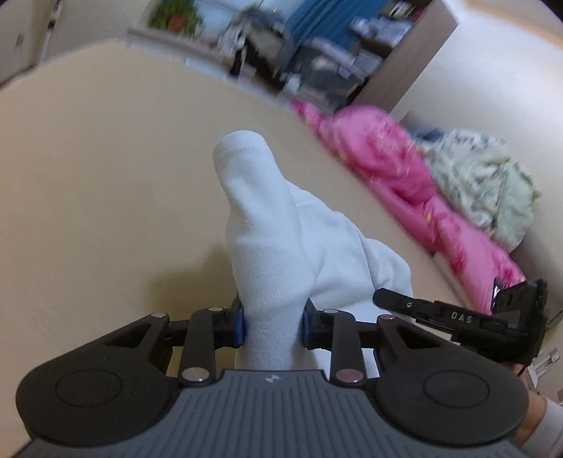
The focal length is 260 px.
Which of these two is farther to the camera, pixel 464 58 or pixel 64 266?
pixel 464 58

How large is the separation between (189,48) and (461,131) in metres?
1.868

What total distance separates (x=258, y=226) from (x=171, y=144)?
0.406m

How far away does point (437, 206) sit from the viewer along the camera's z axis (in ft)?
3.423

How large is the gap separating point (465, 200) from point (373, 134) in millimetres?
551

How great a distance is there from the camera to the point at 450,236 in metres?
0.933

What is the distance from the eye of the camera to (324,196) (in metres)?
0.725

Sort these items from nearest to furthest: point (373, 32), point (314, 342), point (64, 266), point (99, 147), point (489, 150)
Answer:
1. point (314, 342)
2. point (64, 266)
3. point (99, 147)
4. point (489, 150)
5. point (373, 32)

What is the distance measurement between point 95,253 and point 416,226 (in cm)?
111.3

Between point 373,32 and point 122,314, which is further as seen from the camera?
point 373,32

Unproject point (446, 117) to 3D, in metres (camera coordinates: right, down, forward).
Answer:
(1.373, -0.945, 1.672)

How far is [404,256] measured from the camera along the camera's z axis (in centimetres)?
78.7

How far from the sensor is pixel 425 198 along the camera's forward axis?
108.5cm

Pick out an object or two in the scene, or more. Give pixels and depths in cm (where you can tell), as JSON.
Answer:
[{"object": "plant", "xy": [175, 17], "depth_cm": 138.0}, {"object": "small white garment", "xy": [277, 246]}, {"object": "pale green patterned cloth", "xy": [485, 183], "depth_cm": 104.2}, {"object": "beige table", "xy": [105, 169], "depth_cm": 31.7}, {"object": "pink garment", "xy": [404, 175], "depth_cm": 107.7}]

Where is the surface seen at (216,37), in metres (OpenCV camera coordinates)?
(-0.511, -1.606, 1.678)

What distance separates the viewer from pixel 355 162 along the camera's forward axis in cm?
113.0

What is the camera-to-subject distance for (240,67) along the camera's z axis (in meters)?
1.589

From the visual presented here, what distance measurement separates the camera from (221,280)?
1.019 ft
